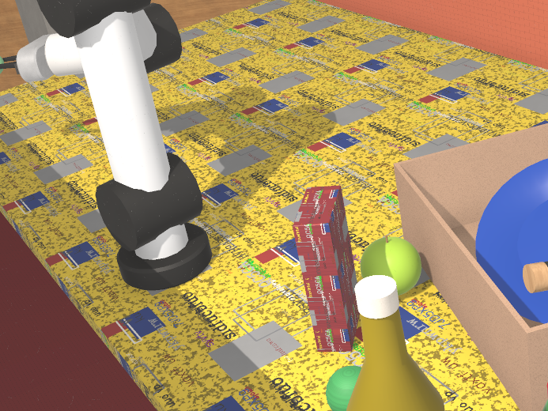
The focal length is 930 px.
Operator: The box at (x=327, y=267) and the surface at (x=65, y=370): which is further from the camera?
Robot: the surface at (x=65, y=370)
Operator: Looking at this photo, would you say the surface at (x=62, y=84) is nearer to the camera than the surface at (x=326, y=188)?
Robot: no
Operator: Report the depth difference of the surface at (x=407, y=235) with respect to the surface at (x=370, y=286). [mm] A rough figure will do.
Robot: 583 mm
Operator: I want the one farther from the camera, the surface at (x=124, y=178) or the surface at (x=338, y=390).
Robot: the surface at (x=124, y=178)
Operator: How far apart are the box at (x=327, y=267) and the surface at (x=326, y=188) in real space, point to point in mm? A rough figure will do.
Robot: 99 mm
Operator: what is distance between the surface at (x=370, y=286) and the surface at (x=338, y=390)
[mm] A rough figure will do.
Robot: 323 mm
